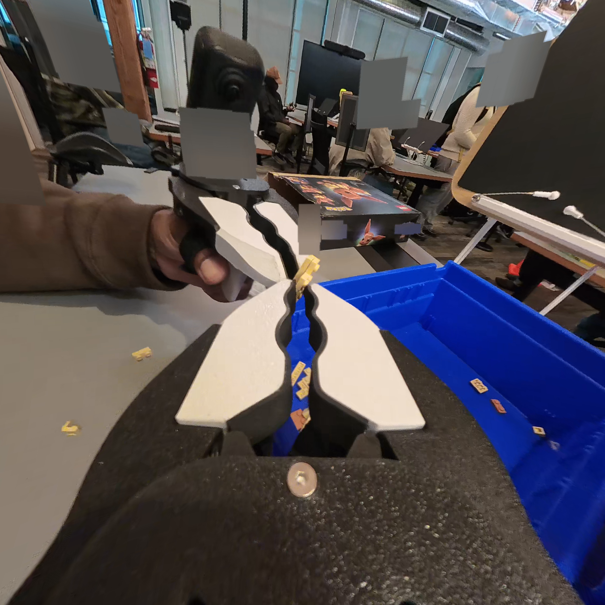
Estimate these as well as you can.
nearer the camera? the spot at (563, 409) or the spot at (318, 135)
The spot at (563, 409).

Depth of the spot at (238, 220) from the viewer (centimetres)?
16.8cm.

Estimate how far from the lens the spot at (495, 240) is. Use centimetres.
349.8cm.

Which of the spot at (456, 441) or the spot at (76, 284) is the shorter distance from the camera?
The spot at (456, 441).

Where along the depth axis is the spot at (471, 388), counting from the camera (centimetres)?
30.5cm.

